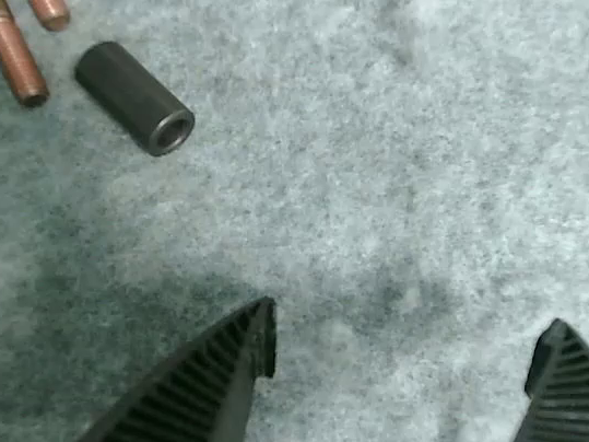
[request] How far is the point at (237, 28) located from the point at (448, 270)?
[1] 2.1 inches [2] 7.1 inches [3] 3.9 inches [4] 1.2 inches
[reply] 3
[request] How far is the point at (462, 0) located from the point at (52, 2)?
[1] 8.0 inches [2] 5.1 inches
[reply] 2
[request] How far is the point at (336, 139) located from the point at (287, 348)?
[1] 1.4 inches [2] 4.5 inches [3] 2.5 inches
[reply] 3
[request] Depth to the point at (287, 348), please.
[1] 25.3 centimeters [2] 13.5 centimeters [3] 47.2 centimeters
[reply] 2
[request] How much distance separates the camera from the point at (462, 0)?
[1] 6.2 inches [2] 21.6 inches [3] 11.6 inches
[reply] 1
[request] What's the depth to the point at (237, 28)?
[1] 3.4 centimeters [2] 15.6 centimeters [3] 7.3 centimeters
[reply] 2
